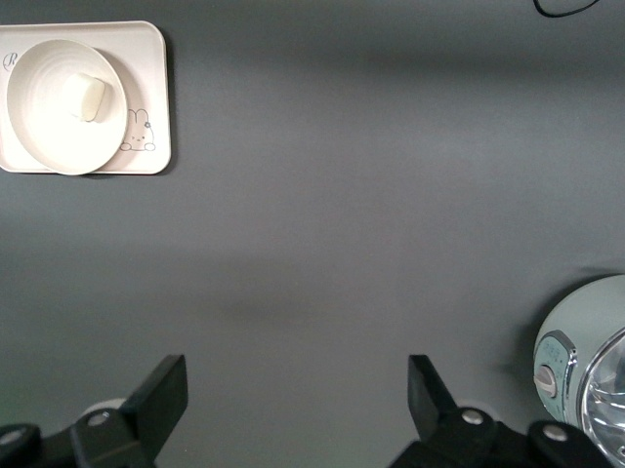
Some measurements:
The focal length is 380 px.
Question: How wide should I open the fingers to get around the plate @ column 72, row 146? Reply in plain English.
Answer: For the plate @ column 72, row 146, the width is 19.0 cm.

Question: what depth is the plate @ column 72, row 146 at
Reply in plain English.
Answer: From the viewpoint of this photo, the plate @ column 72, row 146 is 59.5 cm away.

